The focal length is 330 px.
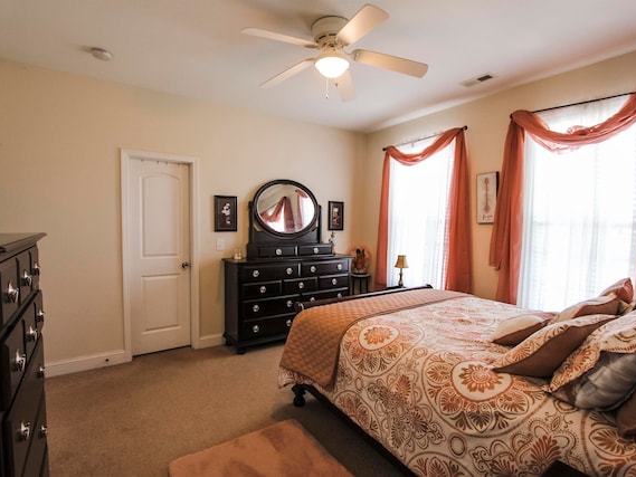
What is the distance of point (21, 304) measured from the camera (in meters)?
1.11

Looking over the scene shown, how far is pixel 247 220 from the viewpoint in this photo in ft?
12.7

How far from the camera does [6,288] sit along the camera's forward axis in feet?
3.05

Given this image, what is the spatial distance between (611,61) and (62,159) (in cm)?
447

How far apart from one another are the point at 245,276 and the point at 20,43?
2487 millimetres

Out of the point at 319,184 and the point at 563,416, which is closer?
the point at 563,416

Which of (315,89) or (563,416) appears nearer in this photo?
(563,416)

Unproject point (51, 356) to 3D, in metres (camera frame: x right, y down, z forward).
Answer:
(-2.35, 1.05, 2.95)

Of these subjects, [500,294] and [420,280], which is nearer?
[500,294]

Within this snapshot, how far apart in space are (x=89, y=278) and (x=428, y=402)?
3066 millimetres

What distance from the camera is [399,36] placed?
89.2 inches

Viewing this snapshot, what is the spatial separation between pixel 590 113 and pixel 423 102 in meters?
1.48

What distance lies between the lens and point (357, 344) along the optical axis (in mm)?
1887

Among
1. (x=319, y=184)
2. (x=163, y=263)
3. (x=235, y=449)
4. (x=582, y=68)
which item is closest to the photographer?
(x=235, y=449)

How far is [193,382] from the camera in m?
2.86

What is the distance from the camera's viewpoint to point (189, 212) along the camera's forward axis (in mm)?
3574

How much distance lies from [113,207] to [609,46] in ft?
13.8

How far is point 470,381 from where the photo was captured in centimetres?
140

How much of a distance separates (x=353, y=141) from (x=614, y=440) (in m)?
4.18

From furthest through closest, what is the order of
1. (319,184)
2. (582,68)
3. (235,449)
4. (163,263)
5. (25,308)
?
(319,184), (163,263), (582,68), (235,449), (25,308)

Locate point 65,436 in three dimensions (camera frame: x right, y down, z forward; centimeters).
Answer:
(-161, 126, 214)

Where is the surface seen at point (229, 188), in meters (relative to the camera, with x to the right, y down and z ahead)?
(-0.99, -0.56, 3.74)

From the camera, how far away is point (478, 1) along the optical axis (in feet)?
6.25
